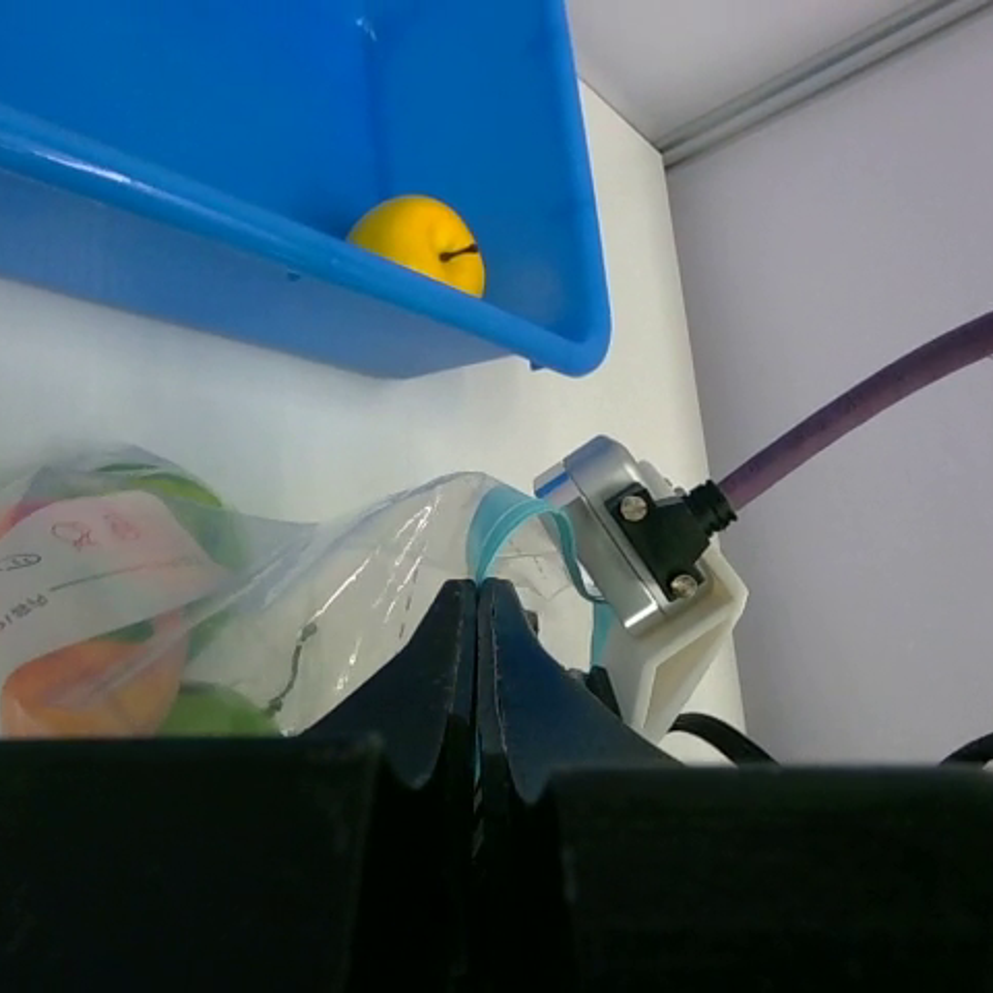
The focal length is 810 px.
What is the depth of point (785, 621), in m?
0.771
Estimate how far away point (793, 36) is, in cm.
77.1
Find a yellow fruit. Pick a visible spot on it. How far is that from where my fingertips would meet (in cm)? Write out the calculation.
Where the fingertips would meet: pixel (476, 602), depth ≈ 14.9 cm
Yellow fruit: pixel (416, 232), depth ≈ 40.7 cm
Forward = object depth - fingertip depth = 40.7 - 14.9 = 25.8 cm
Right of the fingertips ≈ -2.9 cm
Down from the fingertips ≈ -15.3 cm
Distance = sqrt(forward^2 + right^2 + down^2) = sqrt(25.8^2 + (-2.9)^2 + (-15.3)^2) = 30.1 cm
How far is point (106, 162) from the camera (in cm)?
22.2
